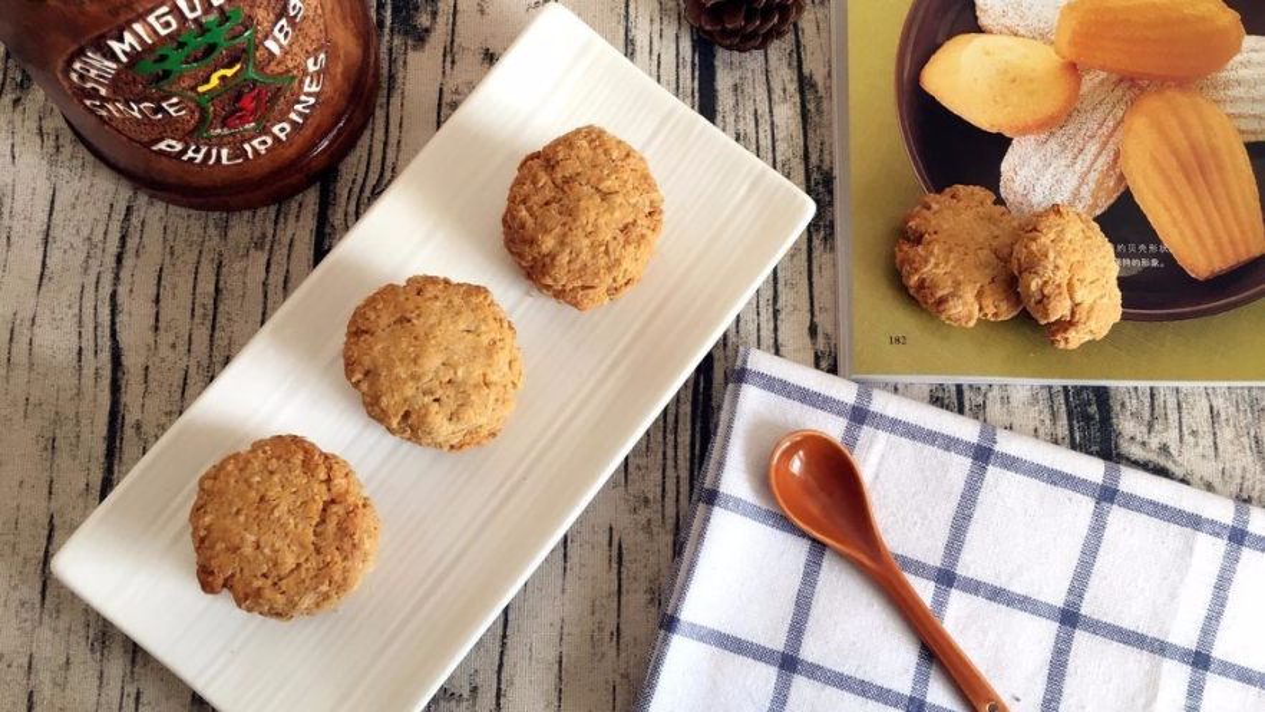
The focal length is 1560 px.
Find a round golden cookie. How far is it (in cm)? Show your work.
Pixel: (283, 528)
Edge pixels: (190, 511), (376, 546)
Size in pixels = √((376 − 190)² + (546 − 511)²) = 189 px
Actual size ≈ 5.0 cm
Depth = focal length × actual size ÷ size in pixels = 1560 × 5.0 ÷ 189 = 41.3 cm
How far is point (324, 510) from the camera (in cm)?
41.6
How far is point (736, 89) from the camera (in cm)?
48.2
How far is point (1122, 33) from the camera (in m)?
0.475
